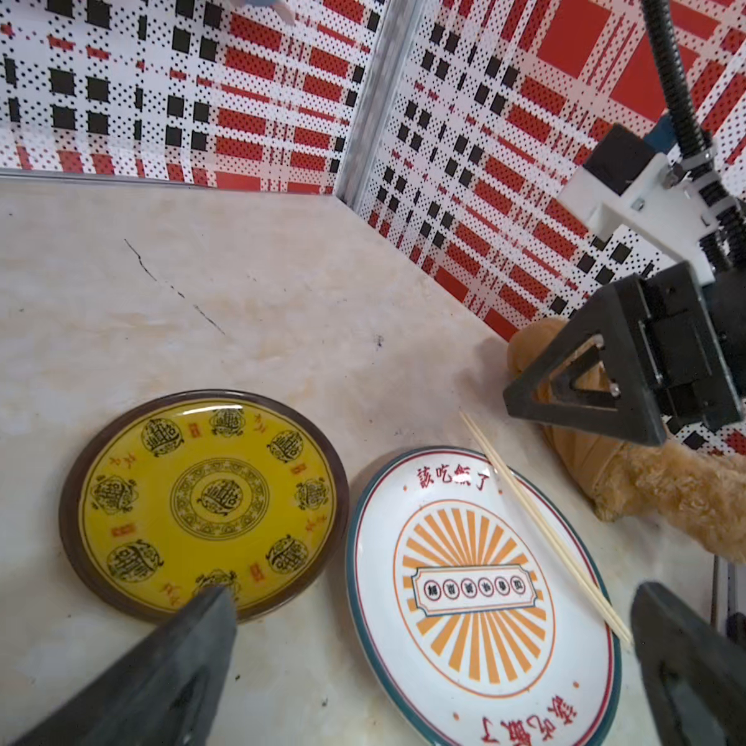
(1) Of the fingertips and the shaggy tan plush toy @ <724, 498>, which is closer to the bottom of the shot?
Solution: the fingertips
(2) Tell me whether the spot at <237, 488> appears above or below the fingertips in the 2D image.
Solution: above
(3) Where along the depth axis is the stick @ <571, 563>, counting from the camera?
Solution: ~0.320 metres
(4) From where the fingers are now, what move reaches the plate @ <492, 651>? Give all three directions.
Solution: right 0.039 metres, down 0.178 metres and forward 0.098 metres
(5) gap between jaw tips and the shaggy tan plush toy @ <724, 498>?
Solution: ~0.324 metres
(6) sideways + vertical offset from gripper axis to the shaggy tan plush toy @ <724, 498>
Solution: right 0.226 metres and down 0.141 metres
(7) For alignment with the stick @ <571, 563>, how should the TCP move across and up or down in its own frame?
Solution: right 0.107 metres and down 0.181 metres
